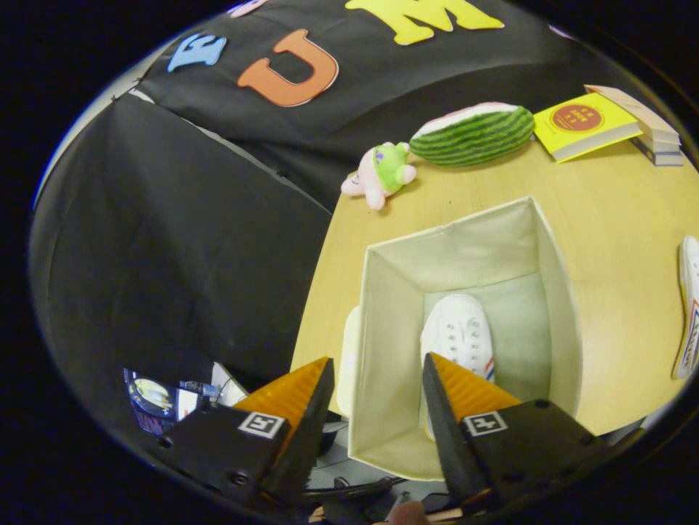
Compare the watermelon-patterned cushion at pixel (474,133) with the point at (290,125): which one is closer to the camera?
The watermelon-patterned cushion at pixel (474,133)
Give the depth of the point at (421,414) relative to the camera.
250 mm
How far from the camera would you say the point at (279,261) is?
919 mm
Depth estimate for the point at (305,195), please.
961 mm
